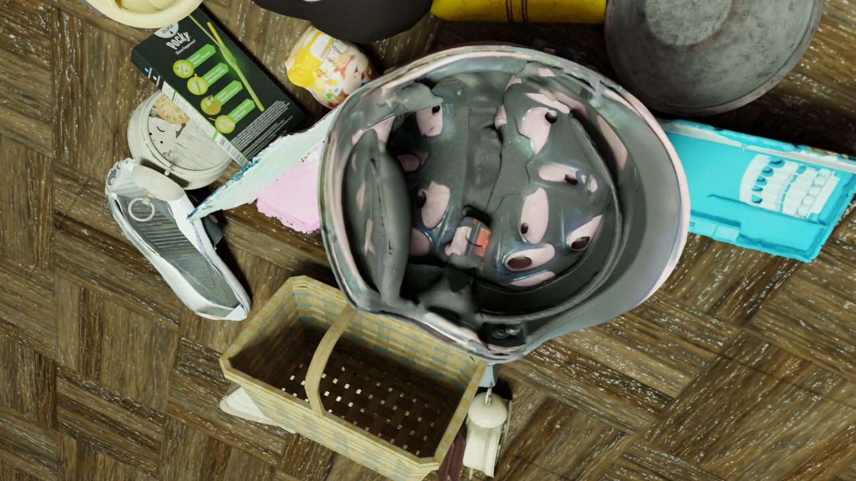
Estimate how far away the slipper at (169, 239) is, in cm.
73.5
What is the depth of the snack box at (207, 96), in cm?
60.0
